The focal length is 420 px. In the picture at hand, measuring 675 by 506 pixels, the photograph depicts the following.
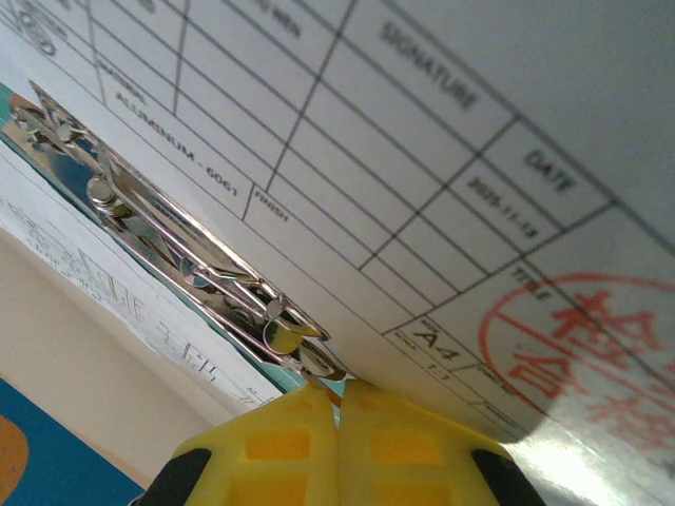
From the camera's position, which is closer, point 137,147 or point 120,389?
point 137,147

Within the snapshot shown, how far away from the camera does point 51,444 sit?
0.578 meters

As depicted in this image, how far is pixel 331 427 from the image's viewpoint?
0.227ft

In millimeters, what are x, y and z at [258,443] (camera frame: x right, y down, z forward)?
(-13, 32, 69)

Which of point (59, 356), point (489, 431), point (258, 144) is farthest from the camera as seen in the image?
point (59, 356)

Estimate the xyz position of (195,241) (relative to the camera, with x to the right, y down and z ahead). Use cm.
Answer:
(-2.9, -0.2, 8.5)

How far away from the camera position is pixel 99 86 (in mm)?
60

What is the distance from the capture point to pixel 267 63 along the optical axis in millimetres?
39

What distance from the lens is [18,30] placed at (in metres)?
0.062

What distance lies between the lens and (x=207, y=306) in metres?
0.104

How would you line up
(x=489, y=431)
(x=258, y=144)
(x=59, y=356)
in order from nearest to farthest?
1. (x=258, y=144)
2. (x=489, y=431)
3. (x=59, y=356)

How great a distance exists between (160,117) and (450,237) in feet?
0.137

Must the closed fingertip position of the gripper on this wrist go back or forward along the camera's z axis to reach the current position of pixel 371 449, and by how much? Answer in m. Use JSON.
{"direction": "back", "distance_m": 0.029}

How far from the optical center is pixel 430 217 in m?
0.041

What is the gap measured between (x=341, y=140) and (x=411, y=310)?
25 millimetres

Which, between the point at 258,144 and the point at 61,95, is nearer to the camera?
the point at 258,144

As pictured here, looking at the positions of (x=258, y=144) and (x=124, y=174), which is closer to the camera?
(x=258, y=144)

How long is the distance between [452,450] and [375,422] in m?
0.014

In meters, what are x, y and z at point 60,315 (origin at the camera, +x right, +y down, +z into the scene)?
(-0.408, 0.093, 0.609)

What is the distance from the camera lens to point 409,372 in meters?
0.069

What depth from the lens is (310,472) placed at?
0.188 feet

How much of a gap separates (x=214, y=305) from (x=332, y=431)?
0.047m

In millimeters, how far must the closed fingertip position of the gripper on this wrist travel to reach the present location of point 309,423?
24

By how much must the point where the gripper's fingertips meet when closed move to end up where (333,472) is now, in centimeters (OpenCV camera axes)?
(-0.2, -0.3, -3.6)

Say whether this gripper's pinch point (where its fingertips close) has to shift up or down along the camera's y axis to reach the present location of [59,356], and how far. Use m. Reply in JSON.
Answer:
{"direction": "down", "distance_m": 0.118}

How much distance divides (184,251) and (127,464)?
26.63 inches

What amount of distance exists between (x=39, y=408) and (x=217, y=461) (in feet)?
2.238
